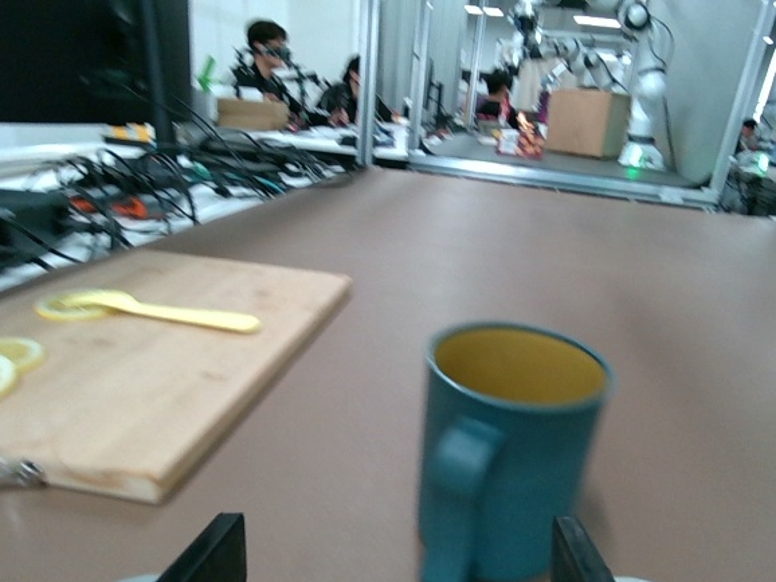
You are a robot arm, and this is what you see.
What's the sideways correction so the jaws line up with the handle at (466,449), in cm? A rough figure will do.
2 cm to the right

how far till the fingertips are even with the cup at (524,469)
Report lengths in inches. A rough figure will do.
1 in

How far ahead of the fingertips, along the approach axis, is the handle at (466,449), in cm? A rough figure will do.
2 cm

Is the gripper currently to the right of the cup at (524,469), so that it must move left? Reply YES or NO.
NO

